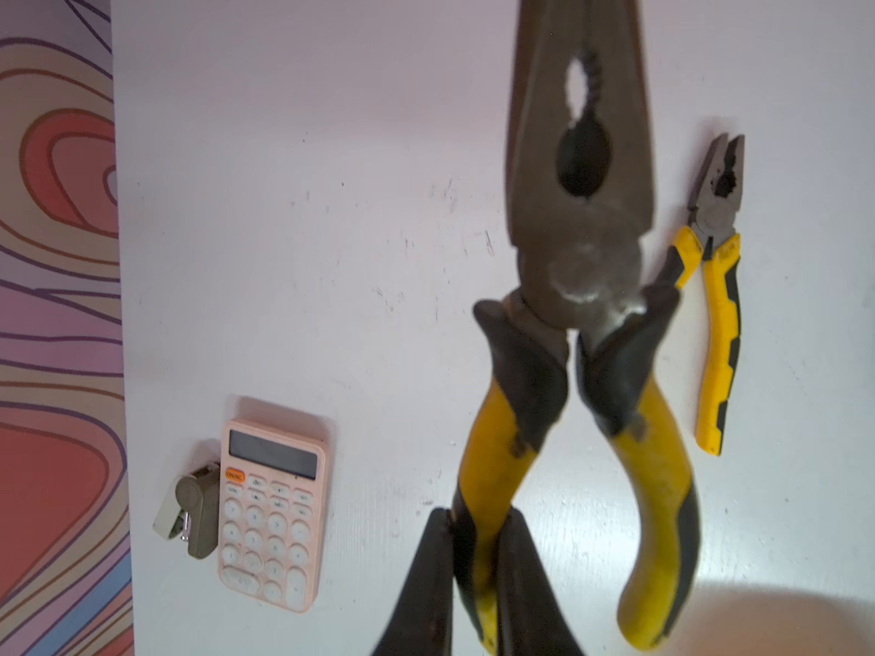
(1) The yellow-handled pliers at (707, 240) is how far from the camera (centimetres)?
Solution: The range from the camera to the yellow-handled pliers at (707, 240) is 22 cm.
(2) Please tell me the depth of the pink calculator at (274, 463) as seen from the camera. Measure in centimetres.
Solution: The z-distance from the camera to the pink calculator at (274, 463) is 28 cm.
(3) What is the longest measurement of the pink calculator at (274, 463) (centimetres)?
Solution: The longest visible dimension of the pink calculator at (274, 463) is 14 cm.
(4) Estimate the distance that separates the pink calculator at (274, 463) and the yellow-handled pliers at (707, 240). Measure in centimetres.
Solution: The real-world distance between the pink calculator at (274, 463) and the yellow-handled pliers at (707, 240) is approximately 33 cm.
